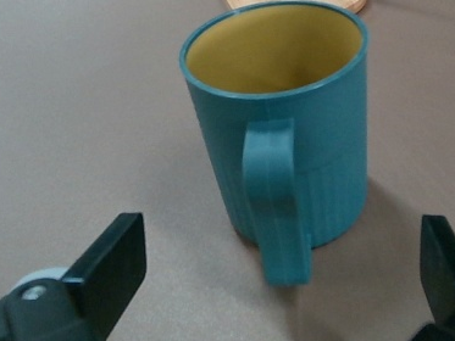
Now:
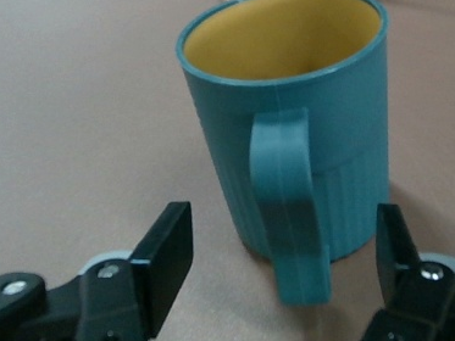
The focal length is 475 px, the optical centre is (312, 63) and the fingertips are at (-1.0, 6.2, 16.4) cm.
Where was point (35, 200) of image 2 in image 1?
[45, 185]
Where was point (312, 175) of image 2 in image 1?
[296, 176]
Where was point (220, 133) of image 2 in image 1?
[216, 135]
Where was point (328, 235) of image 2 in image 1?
[310, 226]
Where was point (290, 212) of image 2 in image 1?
[275, 207]
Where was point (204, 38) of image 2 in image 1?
[203, 48]
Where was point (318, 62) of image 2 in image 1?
[307, 72]
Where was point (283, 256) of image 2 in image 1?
[269, 244]
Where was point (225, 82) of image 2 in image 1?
[222, 94]
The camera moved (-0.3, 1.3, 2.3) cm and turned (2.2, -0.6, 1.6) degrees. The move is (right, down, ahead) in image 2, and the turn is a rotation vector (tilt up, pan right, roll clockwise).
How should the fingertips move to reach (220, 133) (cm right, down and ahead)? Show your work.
Match in image 1: (216, 135)
Lens distortion: small
Without the rotation = (216, 135) rotated by (-2.2, 0.6, -1.6) degrees = (223, 156)
Parallax in y = 156 − 133 = 23 px
Pixels from centre = 156 − 63 = 93 px
Depth = (focal length × move down − pixels from centre × move ahead) / parallax = (475 × 1.3 − 93 × 2.3) / 23 = (617.5 − 213.9) / 23 = 403.6 / 23 = 17.5 cm
Right of the camera = (x − centre x) × depth / focal length = (220 − 312) × 17.5 / 475 = -3.4 cm
Down from the camera = (y − centre y) × depth / focal length = (133 − 63) × 17.5 / 475 = 2.6 cm
From the fingertips = (right, down, depth) − fingertips = (-3.4, 2.6, 17.5) − (-1.0, 6.2, 16.4) = (-2.4, -3.6, 1.1) cm
Between the fingers? no
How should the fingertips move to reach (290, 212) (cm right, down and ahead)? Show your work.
Match in image 1: (275, 207)
Lens distortion: small
Without the rotation = (275, 207) rotated by (-2.2, 0.6, -1.6) degrees = (284, 228)
Parallax in y = 228 − 212 = 16 px
Pixels from centre = 228 − 63 = 165 px
Depth = (focal length × move down − pixels from centre × move ahead) / parallax = (475 × 1.3 − 165 × 2.3) / 16 = (617.5 − 379.5) / 16 = 238 / 16 = 14.9 cm
Right of the camera = (x − centre x) × depth / focal length = (290 − 312) × 14.9 / 475 = -0.7 cm
Down from the camera = (y − centre y) × depth / focal length = (212 − 63) × 14.9 / 475 = 4.7 cm
From the fingertips = (right, down, depth) − fingertips = (-0.7, 4.7, 14.9) − (-1.0, 6.2, 16.4) = (0.3, -1.5, -1.5) cm
Between the fingers? maybe
